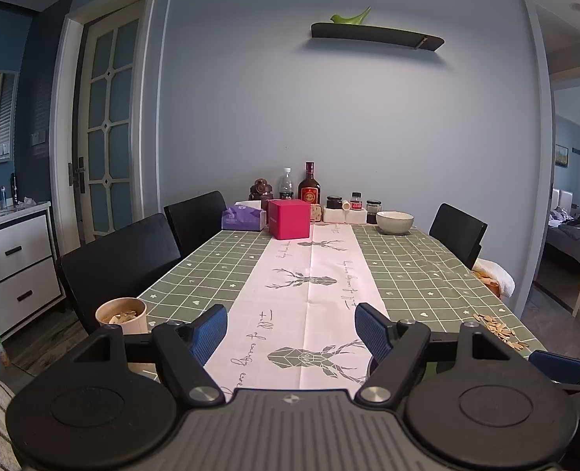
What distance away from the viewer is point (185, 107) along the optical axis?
127.5 cm

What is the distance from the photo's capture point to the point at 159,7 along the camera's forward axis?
1116mm

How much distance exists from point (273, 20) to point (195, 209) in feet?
3.206

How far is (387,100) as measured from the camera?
1.183 m

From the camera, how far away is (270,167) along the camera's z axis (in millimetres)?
1307

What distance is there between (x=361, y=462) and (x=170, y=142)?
1515mm

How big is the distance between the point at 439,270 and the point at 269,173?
868 mm

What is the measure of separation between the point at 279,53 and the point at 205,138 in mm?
540

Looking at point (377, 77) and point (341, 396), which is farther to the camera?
point (377, 77)

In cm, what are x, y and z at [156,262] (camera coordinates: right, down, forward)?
(-34.2, 6.9, 69.3)

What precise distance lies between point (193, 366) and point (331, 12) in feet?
4.960

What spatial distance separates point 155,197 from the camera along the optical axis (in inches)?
55.32

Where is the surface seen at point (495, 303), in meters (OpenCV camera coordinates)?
(0.465, 0.152, 0.529)

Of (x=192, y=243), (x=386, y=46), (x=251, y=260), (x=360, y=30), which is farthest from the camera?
(x=386, y=46)

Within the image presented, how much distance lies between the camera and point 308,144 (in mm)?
1268

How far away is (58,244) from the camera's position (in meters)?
1.563

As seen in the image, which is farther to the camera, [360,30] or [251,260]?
[360,30]

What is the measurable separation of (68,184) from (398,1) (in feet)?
7.485

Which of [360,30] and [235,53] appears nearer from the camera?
[360,30]

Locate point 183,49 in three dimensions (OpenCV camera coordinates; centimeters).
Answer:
(-53.7, -94.4, 119.6)

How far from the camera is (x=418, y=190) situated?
126.7 centimetres

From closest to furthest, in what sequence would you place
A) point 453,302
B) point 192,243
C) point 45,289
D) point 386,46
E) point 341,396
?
point 341,396
point 453,302
point 192,243
point 386,46
point 45,289

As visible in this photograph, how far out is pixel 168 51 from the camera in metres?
1.203
